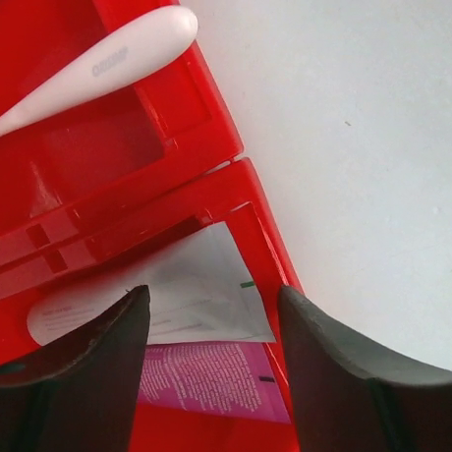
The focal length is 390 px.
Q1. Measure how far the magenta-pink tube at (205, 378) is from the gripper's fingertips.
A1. 4.3 centimetres

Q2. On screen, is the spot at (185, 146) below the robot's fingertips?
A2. No

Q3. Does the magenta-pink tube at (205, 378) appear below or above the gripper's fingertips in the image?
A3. Below

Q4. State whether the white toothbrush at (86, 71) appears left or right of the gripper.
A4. Left

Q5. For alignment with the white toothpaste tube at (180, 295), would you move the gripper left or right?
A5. Left

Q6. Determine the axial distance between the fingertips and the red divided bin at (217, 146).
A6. 2.1 centimetres

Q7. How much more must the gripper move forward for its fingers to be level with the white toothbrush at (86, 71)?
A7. 4.3 centimetres

